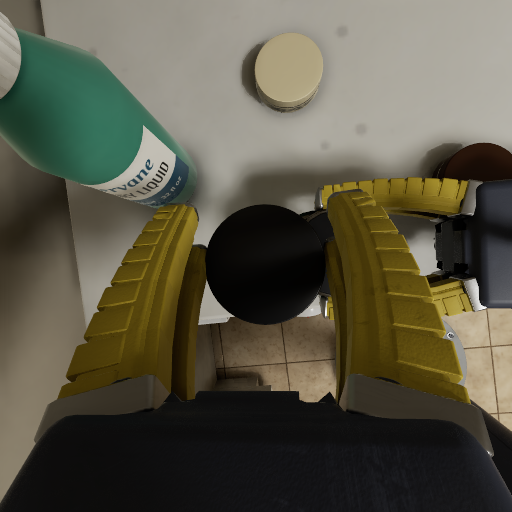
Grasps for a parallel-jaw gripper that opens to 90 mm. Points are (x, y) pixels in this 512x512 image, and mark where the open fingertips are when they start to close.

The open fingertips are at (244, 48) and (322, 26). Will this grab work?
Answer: No

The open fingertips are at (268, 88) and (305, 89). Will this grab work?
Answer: No

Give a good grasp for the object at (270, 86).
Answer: [[249, 79], [327, 78]]

